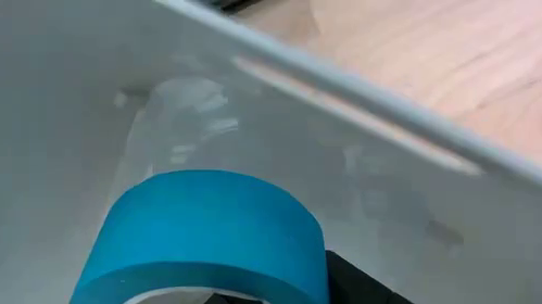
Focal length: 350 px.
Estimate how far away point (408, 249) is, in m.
0.14
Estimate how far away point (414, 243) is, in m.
0.14
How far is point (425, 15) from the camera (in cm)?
11.6
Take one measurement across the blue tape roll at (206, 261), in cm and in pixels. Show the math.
Actual size ~ 5.3 cm
Edge pixels: (97, 238), (327, 292)
Apparent size = sqrt((327 - 97)**2 + (292 - 238)**2) = 236 px
